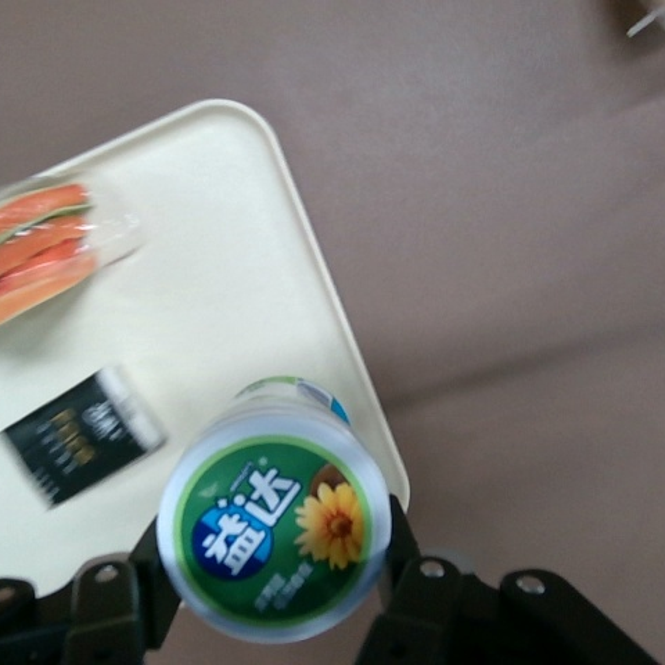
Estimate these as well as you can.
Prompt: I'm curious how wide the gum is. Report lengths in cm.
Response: 5.3 centimeters.

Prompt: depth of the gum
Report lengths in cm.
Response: 12.2 centimeters.

